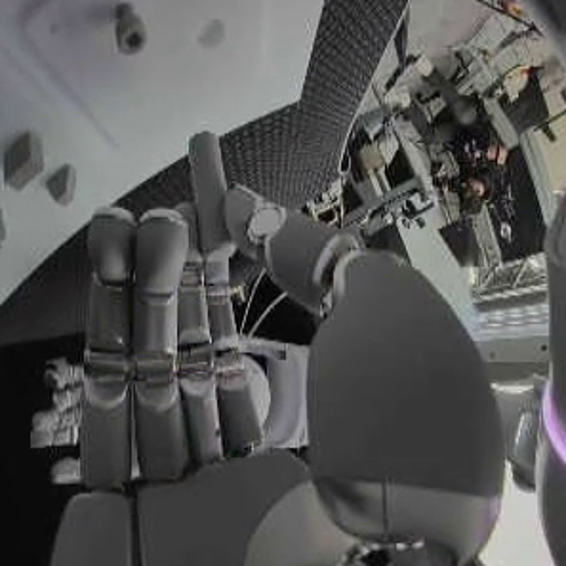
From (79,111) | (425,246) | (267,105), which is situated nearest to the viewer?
(79,111)

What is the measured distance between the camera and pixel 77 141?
0.126 metres

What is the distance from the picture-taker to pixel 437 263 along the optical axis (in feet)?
9.821

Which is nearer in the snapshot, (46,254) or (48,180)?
(48,180)

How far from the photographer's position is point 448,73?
1.714 metres

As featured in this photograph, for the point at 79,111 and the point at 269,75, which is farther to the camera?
the point at 269,75

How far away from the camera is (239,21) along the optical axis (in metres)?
0.126

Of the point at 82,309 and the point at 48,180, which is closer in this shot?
the point at 48,180

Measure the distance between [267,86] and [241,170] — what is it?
12.3 cm

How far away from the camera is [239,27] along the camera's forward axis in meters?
0.130

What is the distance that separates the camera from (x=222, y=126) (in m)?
0.213

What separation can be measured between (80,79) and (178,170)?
141 mm

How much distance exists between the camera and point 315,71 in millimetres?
213

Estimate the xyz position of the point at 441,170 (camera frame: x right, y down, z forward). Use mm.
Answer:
(1420, -820, 1990)

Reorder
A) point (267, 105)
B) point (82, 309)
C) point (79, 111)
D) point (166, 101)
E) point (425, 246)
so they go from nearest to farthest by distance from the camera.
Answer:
point (79, 111)
point (166, 101)
point (267, 105)
point (82, 309)
point (425, 246)

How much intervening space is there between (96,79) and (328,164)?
0.412 metres

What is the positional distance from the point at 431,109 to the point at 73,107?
278.2 centimetres

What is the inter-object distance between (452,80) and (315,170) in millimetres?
2347

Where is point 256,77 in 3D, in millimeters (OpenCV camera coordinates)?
(-19, -131, 179)

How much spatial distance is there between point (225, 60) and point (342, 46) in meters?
0.115

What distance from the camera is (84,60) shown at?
0.286 ft

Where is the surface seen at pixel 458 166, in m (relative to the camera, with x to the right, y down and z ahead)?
(1.774, -0.959, 2.171)

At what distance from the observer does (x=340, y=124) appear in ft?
1.103
